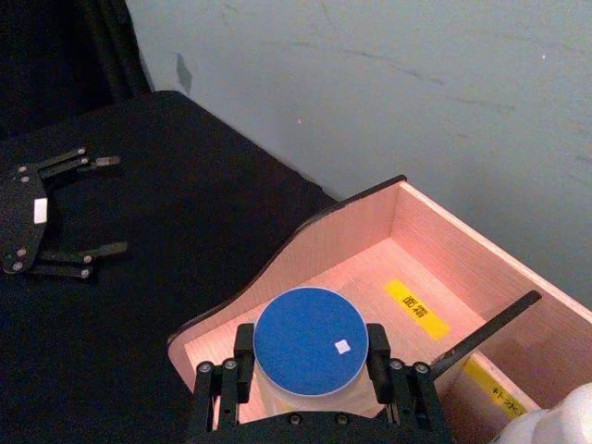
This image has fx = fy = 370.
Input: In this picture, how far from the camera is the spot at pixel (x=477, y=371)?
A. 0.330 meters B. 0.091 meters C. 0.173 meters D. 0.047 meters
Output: C
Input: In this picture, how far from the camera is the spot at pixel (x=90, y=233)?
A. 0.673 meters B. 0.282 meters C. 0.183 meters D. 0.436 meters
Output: D
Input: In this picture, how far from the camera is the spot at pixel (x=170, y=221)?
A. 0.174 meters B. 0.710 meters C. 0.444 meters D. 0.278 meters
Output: C
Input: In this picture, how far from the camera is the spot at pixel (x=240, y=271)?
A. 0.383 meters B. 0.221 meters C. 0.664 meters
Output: A
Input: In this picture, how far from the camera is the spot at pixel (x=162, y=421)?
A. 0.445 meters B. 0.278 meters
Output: B
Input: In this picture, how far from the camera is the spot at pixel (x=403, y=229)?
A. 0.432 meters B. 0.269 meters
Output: B
